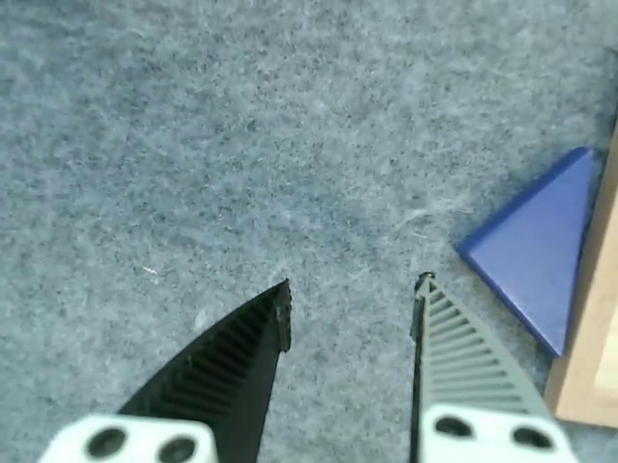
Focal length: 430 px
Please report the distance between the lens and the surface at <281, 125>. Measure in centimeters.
About 13.6cm
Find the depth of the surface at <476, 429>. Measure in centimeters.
About 7.2cm
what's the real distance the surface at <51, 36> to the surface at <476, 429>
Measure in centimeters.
About 15.4cm
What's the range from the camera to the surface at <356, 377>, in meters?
About 0.149m
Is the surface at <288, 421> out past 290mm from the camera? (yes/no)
No
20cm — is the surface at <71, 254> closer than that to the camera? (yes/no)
Yes
